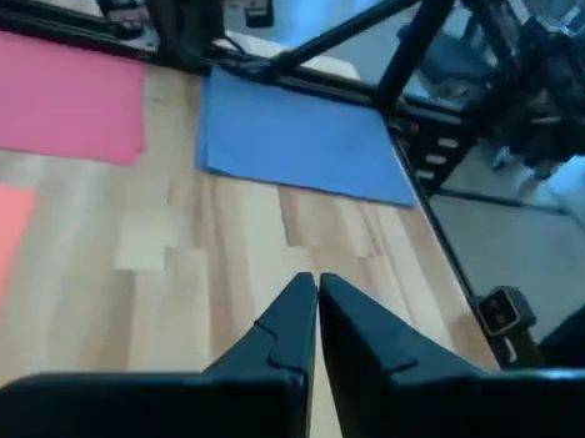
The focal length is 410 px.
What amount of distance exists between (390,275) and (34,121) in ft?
1.471

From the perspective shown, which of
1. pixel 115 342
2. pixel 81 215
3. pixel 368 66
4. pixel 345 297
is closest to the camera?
pixel 345 297

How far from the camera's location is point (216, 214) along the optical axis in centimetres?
45.5

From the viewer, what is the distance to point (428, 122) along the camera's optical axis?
81.8 cm

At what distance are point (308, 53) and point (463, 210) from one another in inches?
63.04

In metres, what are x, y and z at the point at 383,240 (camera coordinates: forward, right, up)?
(0.521, 0.116, -0.027)

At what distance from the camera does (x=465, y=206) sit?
2.064 m

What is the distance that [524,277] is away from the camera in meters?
1.824

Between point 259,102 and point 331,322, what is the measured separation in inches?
23.32

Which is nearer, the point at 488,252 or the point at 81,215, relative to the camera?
the point at 81,215

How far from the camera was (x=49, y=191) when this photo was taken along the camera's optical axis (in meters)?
0.398

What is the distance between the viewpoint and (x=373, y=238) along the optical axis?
1.693 ft

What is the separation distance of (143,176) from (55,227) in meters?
0.112

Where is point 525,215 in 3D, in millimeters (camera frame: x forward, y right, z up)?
(2197, 1254, 20)

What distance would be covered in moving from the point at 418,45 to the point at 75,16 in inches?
21.64

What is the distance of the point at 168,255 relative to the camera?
39.7 cm

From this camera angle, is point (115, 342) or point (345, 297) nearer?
point (345, 297)

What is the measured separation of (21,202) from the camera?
1.241 feet

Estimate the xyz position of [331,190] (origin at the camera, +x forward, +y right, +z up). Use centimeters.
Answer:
(55.0, 5.3, 3.9)

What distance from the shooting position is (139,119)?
0.518m

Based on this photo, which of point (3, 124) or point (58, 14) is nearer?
point (3, 124)

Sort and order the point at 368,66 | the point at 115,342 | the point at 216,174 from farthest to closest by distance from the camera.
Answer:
the point at 368,66 → the point at 216,174 → the point at 115,342

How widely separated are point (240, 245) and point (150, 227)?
9.5cm
